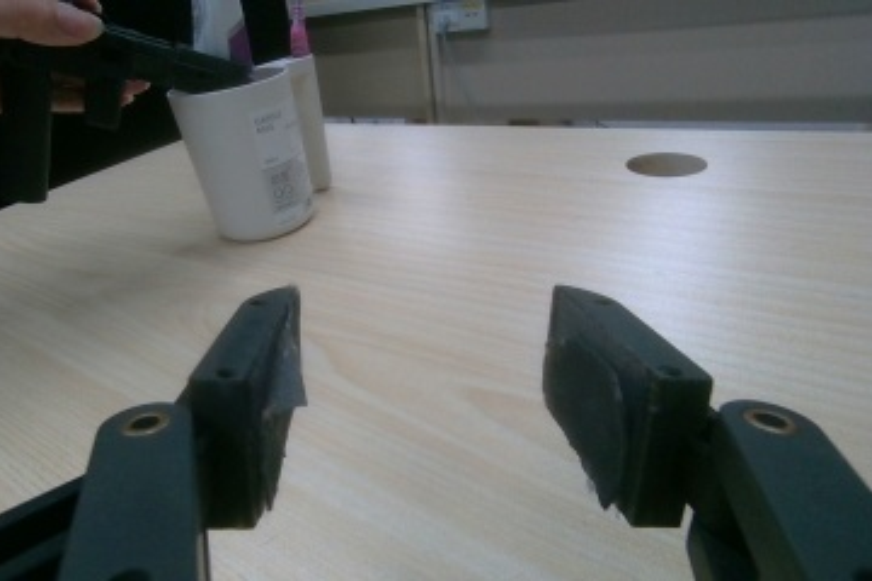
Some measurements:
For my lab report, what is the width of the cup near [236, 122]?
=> ~67 mm.
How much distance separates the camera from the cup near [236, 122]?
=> ~305 mm.
